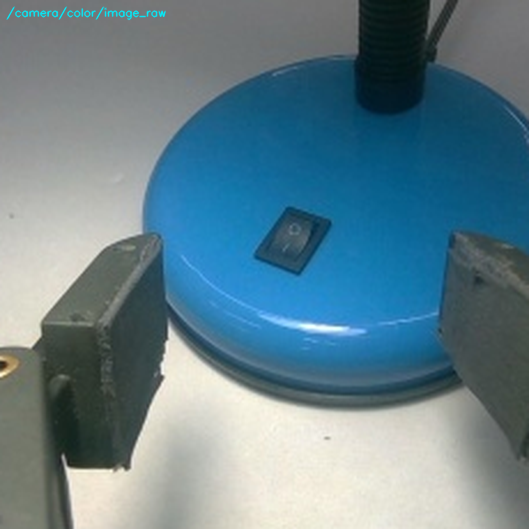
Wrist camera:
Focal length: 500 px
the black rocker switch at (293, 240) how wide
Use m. 0.015 meters
